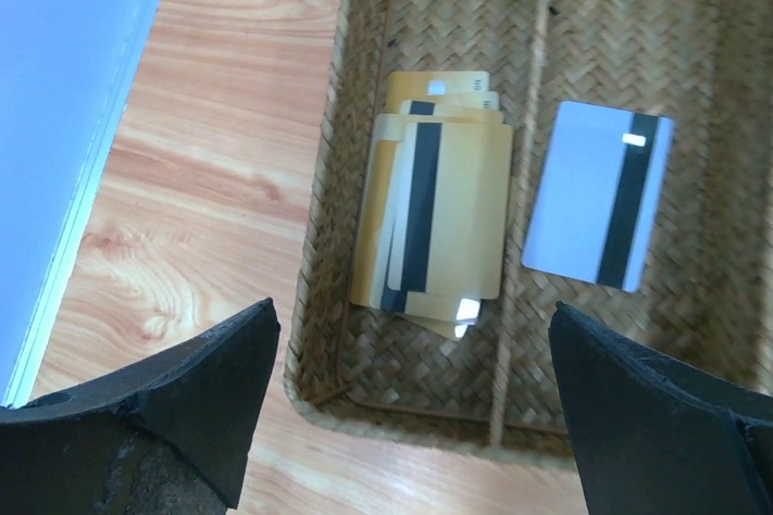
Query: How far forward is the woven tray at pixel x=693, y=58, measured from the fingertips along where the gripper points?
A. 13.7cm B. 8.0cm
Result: A.
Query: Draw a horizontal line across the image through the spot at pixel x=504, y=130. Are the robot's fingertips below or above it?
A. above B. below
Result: B.
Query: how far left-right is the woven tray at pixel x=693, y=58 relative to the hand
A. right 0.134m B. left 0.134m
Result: A.
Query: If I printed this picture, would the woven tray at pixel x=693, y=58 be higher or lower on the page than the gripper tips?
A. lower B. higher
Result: B.
